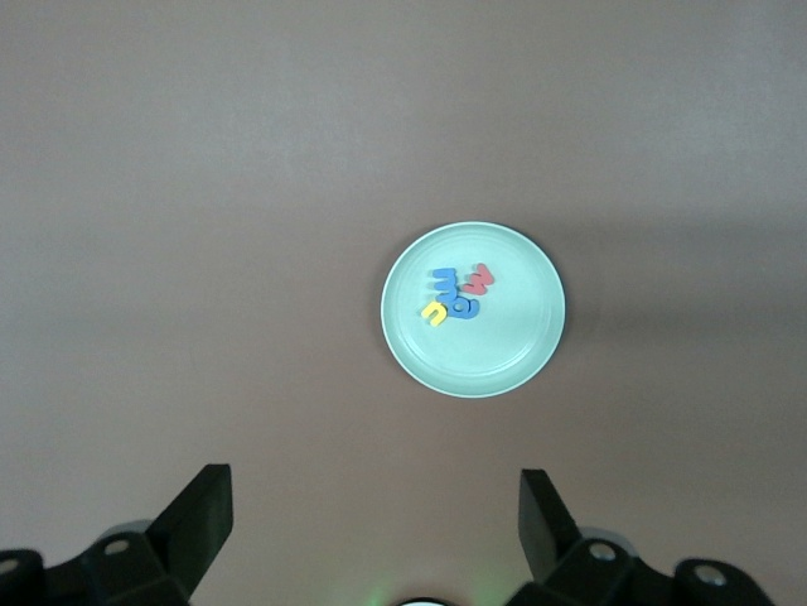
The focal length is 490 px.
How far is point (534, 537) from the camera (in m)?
0.13
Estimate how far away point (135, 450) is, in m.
0.65
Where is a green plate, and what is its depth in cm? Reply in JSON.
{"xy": [481, 356], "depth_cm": 56.5}
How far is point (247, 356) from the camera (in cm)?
59.7
